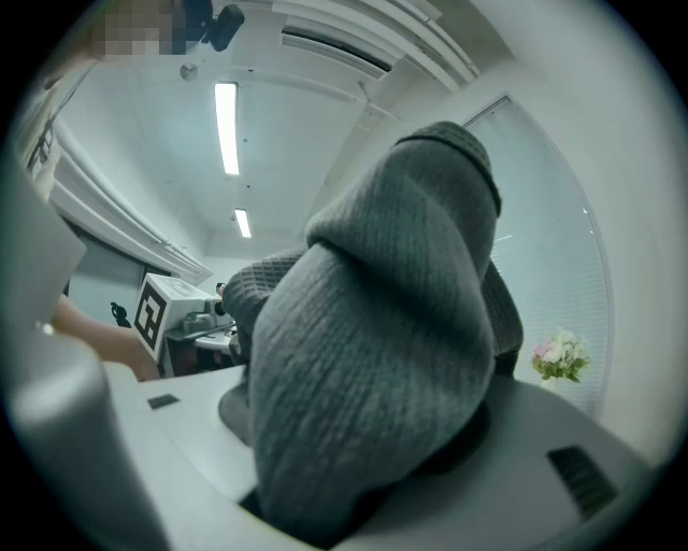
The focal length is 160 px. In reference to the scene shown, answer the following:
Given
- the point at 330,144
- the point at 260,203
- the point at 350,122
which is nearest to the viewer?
the point at 350,122

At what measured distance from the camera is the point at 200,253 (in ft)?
12.178

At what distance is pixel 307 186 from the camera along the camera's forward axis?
9.410ft

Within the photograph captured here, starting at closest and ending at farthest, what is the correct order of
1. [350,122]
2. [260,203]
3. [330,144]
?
[350,122] → [330,144] → [260,203]

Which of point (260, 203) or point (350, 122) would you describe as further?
point (260, 203)

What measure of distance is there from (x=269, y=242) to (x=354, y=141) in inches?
145.58

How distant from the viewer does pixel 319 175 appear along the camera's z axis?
2.609m

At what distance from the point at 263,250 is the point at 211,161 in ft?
9.245

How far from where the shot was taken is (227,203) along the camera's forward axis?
10.102ft

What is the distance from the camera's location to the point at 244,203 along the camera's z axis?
3178 millimetres

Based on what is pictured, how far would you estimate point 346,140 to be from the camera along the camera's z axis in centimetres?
197.7

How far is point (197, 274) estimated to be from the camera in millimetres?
3458

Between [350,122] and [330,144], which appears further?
[330,144]

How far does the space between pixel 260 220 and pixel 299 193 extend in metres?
1.584

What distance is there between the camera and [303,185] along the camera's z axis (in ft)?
9.314

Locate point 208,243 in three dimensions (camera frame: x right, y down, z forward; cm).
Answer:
(-409.8, -87.9, 388.7)

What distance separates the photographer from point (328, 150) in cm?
209.4

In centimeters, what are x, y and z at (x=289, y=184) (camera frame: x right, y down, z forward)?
(-109.5, -170.2, 278.2)

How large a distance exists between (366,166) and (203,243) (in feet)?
15.659

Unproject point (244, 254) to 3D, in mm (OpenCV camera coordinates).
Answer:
(-2985, -555, 4256)

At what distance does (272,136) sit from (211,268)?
3.901m

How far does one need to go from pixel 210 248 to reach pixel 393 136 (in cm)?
520.7

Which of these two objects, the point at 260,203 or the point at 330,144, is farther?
the point at 260,203
